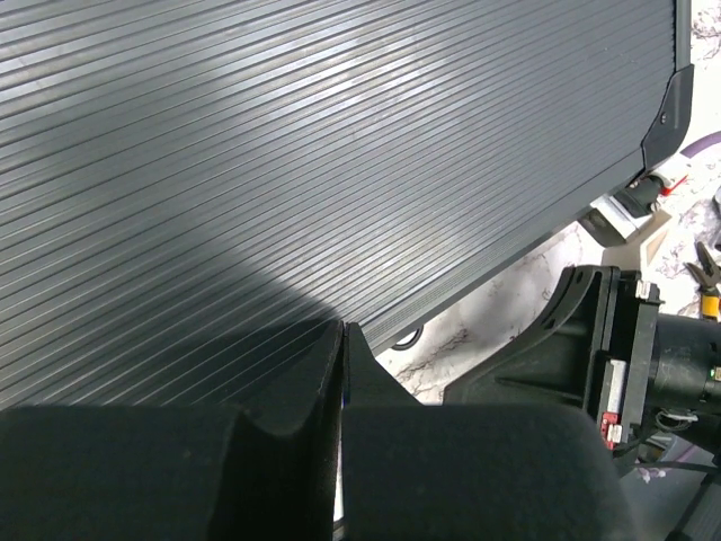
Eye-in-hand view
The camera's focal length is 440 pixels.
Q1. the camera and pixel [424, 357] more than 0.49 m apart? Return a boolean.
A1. false

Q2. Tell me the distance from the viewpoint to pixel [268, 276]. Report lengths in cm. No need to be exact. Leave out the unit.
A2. 14

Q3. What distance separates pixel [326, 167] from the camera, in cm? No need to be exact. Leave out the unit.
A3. 14

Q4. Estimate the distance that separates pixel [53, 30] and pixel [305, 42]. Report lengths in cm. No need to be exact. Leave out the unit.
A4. 6

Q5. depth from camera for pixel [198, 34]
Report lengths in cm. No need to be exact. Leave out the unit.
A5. 11

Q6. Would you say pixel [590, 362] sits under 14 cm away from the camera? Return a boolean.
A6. false

